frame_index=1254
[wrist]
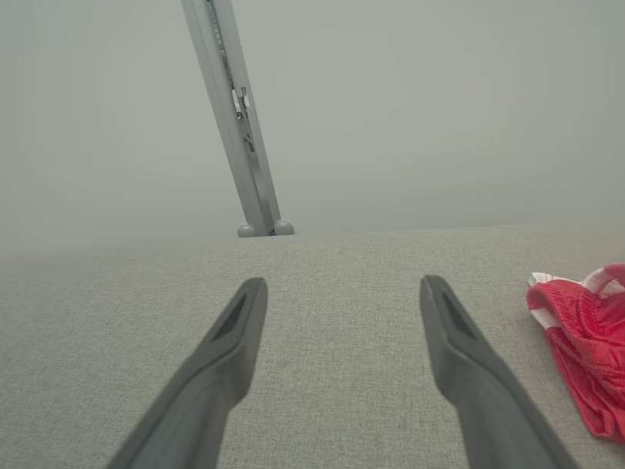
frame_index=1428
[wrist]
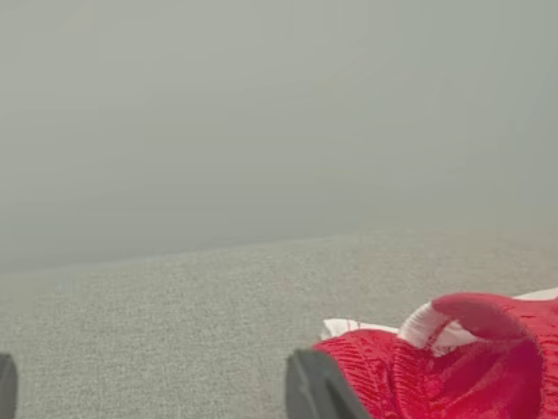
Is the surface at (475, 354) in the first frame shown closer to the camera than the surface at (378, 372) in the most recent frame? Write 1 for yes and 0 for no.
1
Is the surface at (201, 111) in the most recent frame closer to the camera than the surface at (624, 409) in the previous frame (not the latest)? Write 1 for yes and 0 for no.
0
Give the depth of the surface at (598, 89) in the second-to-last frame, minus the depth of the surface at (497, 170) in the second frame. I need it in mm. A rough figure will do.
-203 mm
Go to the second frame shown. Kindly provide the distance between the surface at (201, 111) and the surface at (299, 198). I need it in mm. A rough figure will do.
142 mm
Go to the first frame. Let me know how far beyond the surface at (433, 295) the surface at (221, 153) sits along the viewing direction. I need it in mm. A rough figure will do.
626 mm
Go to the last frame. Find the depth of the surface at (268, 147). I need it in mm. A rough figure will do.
691 mm
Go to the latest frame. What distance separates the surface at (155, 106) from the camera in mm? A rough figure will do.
650 mm
